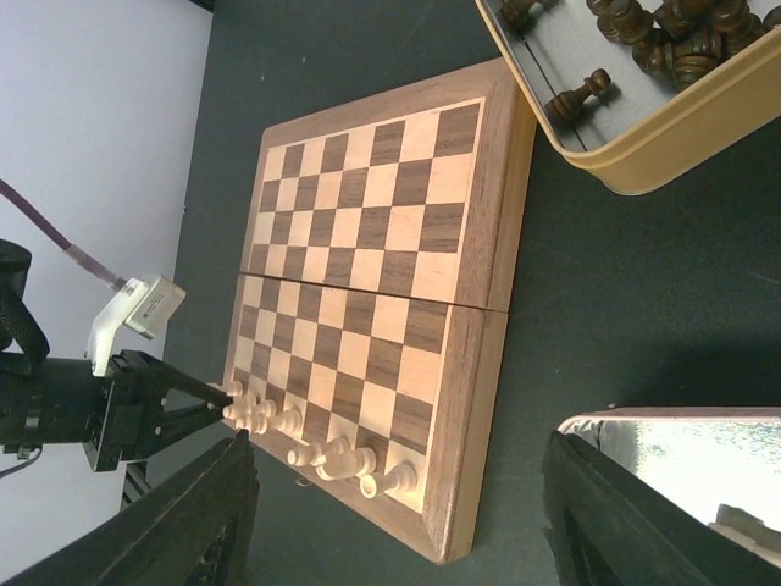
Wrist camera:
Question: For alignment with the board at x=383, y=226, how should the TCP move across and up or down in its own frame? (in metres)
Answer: left by 0.008, down by 0.028

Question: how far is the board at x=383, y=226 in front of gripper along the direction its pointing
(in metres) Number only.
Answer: 0.239

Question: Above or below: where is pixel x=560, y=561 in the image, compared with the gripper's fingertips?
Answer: below

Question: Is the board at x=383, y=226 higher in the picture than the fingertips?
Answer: yes

